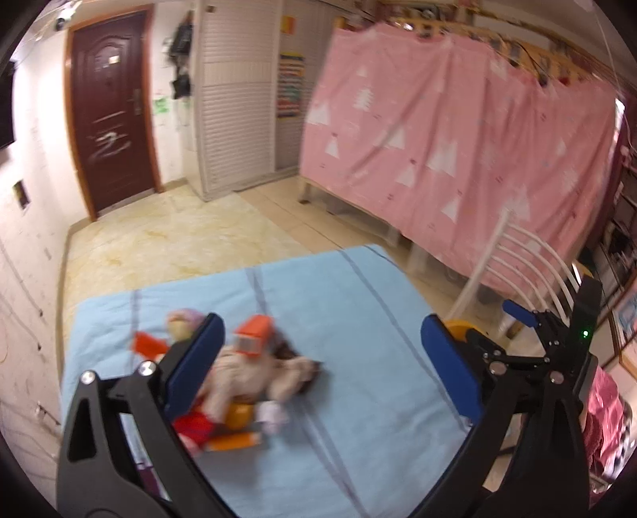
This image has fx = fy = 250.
Using depth, how far is the surface at (386, 123) from the surface at (399, 91)? A rough figure will do.
About 24 cm.
Checking: how far is the surface at (335, 220) from my camera right now? A rough figure will do.
About 194 cm.
Depth order question: does the surface at (386, 123) come after the surface at (213, 156) going away from the camera?
No.
What's the spatial distance between the surface at (213, 156) and the surface at (334, 401)? A rough figure will do.
About 209 cm.
